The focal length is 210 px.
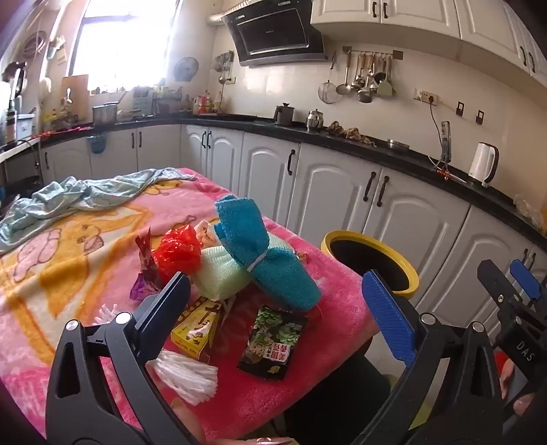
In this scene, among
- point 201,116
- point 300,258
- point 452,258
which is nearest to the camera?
point 300,258

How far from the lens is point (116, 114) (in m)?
1.17

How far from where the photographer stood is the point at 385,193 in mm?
750

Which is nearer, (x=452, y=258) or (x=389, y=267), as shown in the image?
(x=389, y=267)

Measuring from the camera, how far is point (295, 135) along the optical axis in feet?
3.07

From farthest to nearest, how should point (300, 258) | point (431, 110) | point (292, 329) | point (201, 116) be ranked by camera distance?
point (201, 116) → point (431, 110) → point (300, 258) → point (292, 329)

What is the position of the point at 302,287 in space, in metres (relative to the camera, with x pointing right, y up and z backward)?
(0.032, -0.077, -0.226)

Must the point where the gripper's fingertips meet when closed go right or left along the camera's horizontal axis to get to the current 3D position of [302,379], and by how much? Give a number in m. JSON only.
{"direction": "right", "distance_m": 0.031}

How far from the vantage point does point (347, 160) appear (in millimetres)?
821

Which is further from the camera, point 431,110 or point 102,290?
point 431,110

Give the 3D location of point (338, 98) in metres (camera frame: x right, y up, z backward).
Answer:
(0.456, 0.833, -1.253)

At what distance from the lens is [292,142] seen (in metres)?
0.97

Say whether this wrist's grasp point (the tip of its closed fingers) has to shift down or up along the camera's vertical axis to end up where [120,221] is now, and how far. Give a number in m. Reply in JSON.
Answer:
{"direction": "up", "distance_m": 0.026}

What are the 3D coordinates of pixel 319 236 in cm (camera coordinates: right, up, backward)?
(22.7, -8.9, -102.6)

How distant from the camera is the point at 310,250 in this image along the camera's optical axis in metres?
0.39

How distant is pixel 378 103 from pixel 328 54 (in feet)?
1.77

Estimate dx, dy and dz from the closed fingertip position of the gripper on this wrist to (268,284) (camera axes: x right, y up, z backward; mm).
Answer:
(-5, -40, -98)

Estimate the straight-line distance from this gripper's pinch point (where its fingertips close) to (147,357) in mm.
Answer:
90

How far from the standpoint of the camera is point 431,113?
0.88m

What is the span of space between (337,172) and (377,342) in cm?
80.6

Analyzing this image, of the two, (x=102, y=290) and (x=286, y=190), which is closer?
(x=102, y=290)

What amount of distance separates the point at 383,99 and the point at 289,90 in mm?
758

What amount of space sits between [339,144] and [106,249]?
0.85 metres

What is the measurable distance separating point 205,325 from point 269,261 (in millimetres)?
100

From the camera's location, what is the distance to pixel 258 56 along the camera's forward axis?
1444mm

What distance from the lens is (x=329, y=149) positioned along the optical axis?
86.2 centimetres

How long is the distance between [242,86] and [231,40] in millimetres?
697
